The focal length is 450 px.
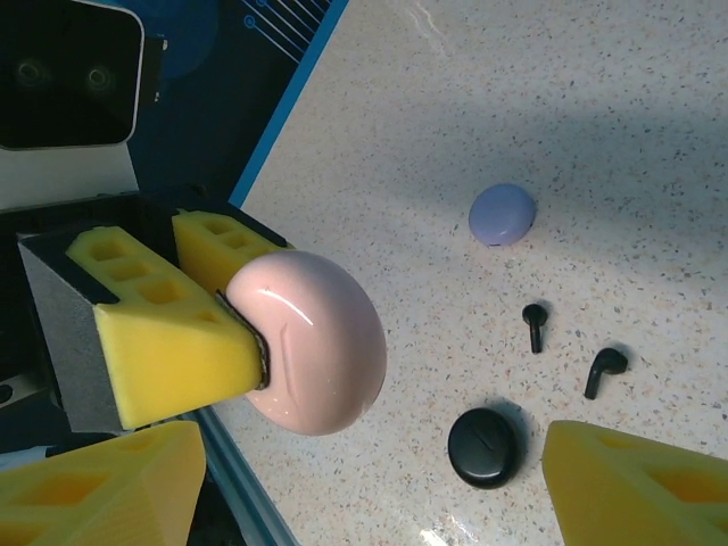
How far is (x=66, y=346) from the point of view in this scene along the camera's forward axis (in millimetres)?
113

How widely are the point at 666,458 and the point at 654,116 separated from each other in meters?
0.297

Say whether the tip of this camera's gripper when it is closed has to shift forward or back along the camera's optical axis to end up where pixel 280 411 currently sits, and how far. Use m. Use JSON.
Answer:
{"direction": "forward", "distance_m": 0.020}

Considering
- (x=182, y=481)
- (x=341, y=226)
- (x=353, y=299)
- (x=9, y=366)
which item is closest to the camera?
(x=182, y=481)

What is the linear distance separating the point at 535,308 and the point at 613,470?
0.782ft

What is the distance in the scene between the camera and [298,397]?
0.108 meters

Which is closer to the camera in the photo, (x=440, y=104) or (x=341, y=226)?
(x=440, y=104)

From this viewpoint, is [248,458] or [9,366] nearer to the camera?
[9,366]

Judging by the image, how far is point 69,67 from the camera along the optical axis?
12.6cm

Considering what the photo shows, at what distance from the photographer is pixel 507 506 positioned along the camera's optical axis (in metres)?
0.270

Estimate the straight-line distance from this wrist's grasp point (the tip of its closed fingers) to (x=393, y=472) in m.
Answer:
0.265

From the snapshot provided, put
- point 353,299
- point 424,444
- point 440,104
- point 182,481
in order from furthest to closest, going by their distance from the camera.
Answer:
point 440,104
point 424,444
point 353,299
point 182,481

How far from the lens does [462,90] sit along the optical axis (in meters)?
0.428

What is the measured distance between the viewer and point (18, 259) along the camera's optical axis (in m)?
0.130

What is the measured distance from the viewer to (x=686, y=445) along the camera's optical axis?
8.79 inches

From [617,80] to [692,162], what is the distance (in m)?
0.092

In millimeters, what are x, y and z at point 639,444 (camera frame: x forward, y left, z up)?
(77, -48, -29)

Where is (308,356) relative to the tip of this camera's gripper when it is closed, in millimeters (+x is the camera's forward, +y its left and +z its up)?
(11, 15, 16)

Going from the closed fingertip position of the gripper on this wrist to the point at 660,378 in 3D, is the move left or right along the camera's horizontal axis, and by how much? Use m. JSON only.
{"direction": "right", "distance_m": 0.159}

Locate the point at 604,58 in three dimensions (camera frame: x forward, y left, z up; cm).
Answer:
(33.3, -18.1, 16.6)

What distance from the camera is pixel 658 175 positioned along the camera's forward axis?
27.9cm

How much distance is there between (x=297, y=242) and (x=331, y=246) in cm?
6.6

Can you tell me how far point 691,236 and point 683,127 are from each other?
0.247ft

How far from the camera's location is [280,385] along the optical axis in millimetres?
110

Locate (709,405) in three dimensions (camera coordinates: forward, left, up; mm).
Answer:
(223, -174, -65)

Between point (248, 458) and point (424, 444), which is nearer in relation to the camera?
point (424, 444)

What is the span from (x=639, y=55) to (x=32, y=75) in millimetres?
362
